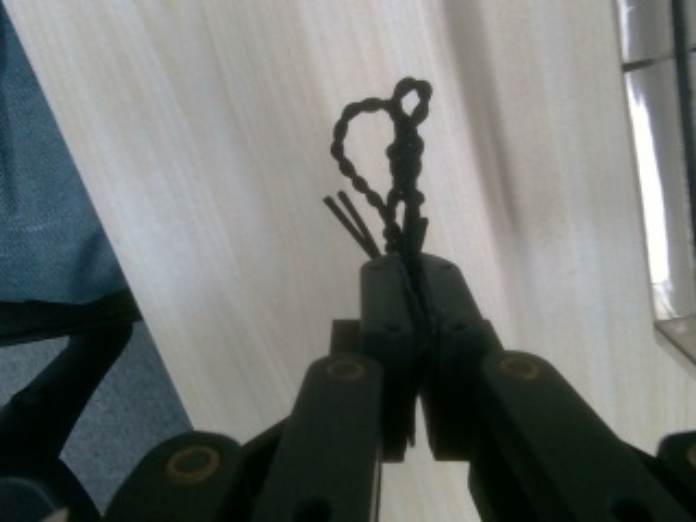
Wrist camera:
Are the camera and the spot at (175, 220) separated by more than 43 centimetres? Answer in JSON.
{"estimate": false}
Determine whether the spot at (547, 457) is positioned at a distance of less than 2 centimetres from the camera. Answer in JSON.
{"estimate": false}
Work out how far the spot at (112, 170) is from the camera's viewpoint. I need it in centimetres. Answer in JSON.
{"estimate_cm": 20.2}
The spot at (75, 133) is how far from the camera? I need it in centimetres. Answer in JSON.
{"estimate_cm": 19.9}
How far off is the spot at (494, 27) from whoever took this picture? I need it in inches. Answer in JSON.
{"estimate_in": 6.9}
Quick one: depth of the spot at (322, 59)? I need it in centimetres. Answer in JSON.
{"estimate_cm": 18.3}
